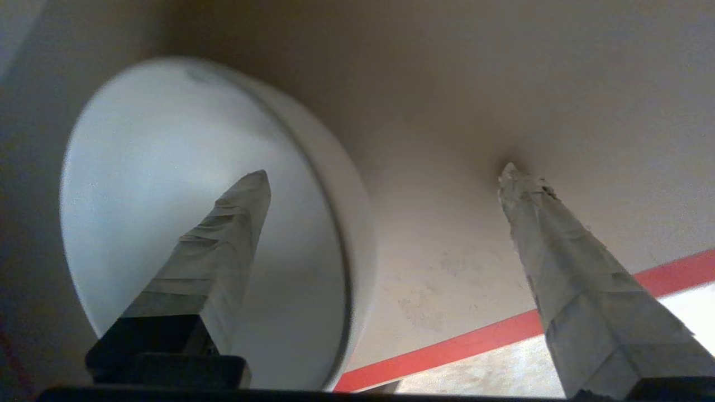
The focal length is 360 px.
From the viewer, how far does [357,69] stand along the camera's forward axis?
12.9 centimetres

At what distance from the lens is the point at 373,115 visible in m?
0.132

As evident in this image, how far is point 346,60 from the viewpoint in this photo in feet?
0.428

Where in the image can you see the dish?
(167, 183)

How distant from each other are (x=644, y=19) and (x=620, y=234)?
0.206 feet

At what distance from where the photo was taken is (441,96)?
12.1 cm

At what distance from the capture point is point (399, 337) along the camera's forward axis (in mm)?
146

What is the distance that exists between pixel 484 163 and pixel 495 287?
0.148ft

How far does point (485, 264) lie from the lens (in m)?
0.130

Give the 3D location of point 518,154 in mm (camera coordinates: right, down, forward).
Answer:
(53, -16, 119)

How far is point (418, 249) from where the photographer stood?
0.448ft

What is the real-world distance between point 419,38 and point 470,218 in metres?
0.064

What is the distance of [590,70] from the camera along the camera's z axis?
108 millimetres

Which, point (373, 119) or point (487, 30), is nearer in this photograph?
point (487, 30)

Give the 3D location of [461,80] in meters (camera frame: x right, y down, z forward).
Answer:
(0.033, -0.040, 0.116)
